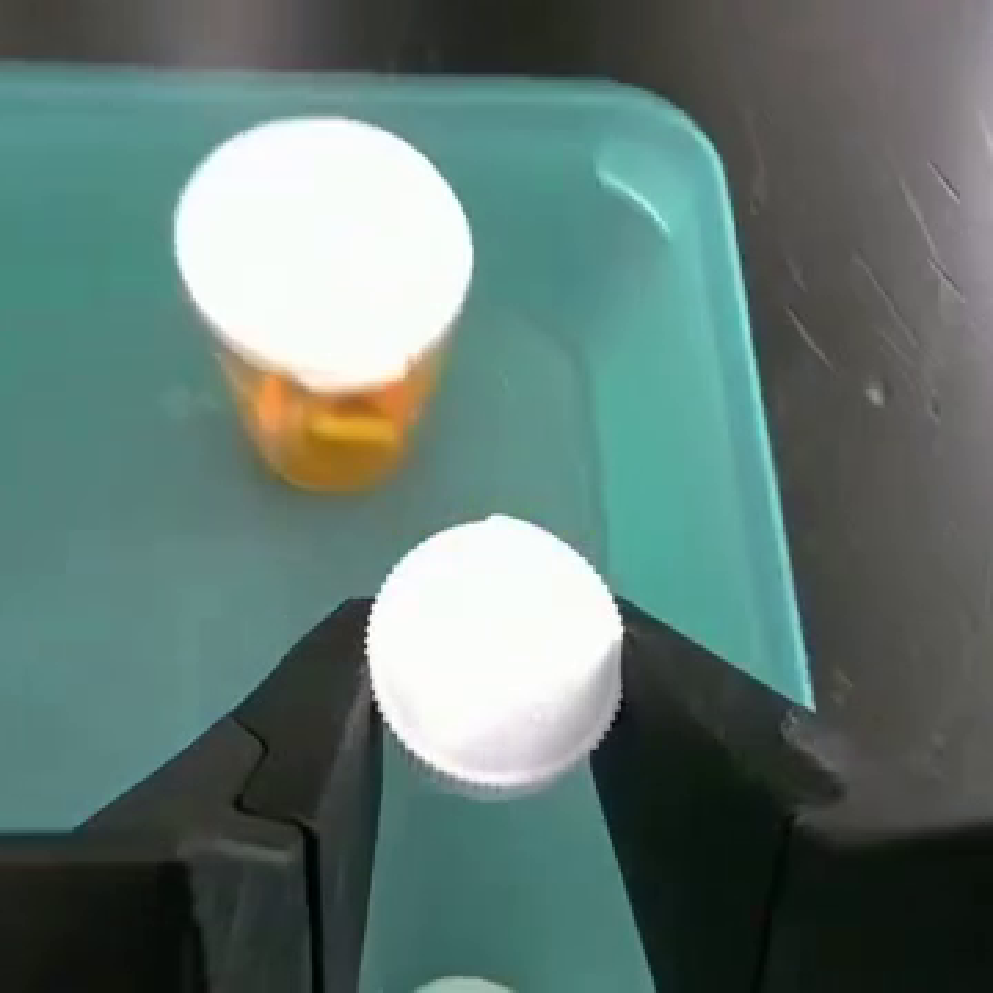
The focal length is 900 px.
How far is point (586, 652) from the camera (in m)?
0.096
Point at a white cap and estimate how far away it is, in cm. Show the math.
Position in the image: (324, 246)
Edge pixels: (188, 181), (457, 316)
Size in pixels = √((457 − 188)² + (316 − 181)²) = 301 px
Actual size ≈ 5.0 cm
Distance from the camera = focal length × actual size / size in pixels = 900 × 5.0 / 301 = 15.0 cm
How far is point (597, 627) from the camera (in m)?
0.093
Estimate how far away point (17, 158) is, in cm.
16.7
